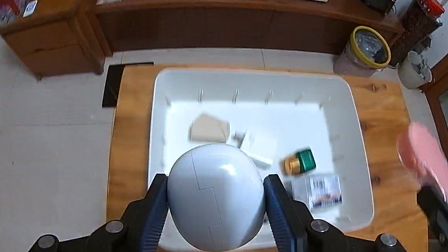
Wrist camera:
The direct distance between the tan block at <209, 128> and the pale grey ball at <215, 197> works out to 27 centimeters.
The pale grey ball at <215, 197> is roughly 4 centimeters across.
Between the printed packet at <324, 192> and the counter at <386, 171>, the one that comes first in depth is the printed packet.
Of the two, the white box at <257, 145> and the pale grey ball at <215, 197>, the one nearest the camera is the pale grey ball.
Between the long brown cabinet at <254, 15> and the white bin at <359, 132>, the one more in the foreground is the white bin.
